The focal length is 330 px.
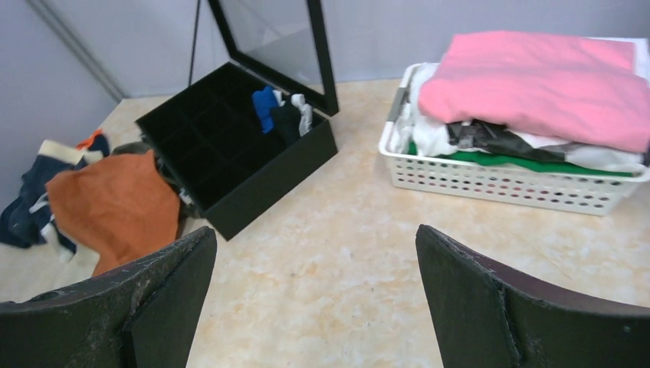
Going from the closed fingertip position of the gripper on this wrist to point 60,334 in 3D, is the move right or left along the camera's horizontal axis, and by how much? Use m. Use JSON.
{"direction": "left", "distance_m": 0.044}

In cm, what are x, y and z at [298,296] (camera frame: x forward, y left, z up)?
(43.7, 3.5, -14.5)

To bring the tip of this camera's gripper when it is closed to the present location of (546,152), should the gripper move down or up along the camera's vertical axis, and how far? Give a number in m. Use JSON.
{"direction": "up", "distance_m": 0.057}

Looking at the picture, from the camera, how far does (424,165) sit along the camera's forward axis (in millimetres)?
438

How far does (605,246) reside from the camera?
384 millimetres

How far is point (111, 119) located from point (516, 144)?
926 millimetres

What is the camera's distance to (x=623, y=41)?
41.5 cm

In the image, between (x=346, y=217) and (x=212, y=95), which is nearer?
(x=346, y=217)

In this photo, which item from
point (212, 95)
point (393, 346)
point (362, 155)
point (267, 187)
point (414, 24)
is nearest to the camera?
point (393, 346)

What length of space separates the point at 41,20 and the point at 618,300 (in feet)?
3.810

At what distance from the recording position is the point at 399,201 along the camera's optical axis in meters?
0.491

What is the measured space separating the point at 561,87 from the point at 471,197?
0.171m

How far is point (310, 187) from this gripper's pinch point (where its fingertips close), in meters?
0.400

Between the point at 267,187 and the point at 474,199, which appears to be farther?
the point at 267,187

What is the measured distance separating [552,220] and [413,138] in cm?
20.4

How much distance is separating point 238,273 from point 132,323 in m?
0.416

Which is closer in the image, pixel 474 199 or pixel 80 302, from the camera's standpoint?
pixel 80 302

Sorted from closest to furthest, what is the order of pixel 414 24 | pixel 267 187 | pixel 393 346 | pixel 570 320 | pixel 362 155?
pixel 570 320
pixel 393 346
pixel 267 187
pixel 362 155
pixel 414 24

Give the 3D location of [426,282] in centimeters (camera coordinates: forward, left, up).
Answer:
(13.4, -4.1, -3.9)

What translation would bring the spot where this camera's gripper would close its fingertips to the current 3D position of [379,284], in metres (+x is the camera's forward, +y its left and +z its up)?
(0.272, -0.072, -0.105)

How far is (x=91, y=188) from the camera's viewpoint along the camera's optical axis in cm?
57.2

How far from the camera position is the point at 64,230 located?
532 mm

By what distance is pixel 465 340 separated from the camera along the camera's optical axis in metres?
0.098

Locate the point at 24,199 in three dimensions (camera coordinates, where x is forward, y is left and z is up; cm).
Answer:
(63.3, 58.1, -2.6)

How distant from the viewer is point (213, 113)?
0.655 meters

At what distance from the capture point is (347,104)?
661 millimetres

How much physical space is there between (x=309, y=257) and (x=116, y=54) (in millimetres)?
752
